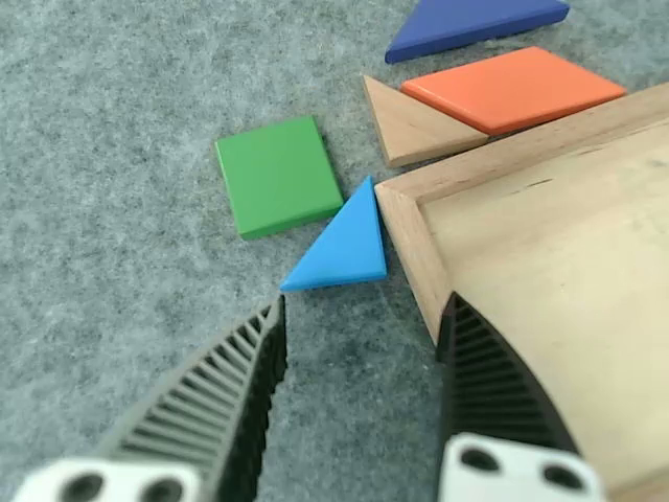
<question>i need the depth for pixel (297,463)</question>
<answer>I'd say 13.0 centimeters.</answer>
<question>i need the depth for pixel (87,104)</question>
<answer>I'd say 15.3 centimeters.</answer>
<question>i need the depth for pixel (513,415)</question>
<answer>I'd say 8.0 centimeters.</answer>
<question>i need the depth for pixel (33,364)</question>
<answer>I'd say 13.3 centimeters.</answer>
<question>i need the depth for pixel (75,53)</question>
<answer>I'd say 15.8 centimeters.</answer>
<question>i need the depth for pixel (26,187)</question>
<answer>I'd say 14.5 centimeters.</answer>
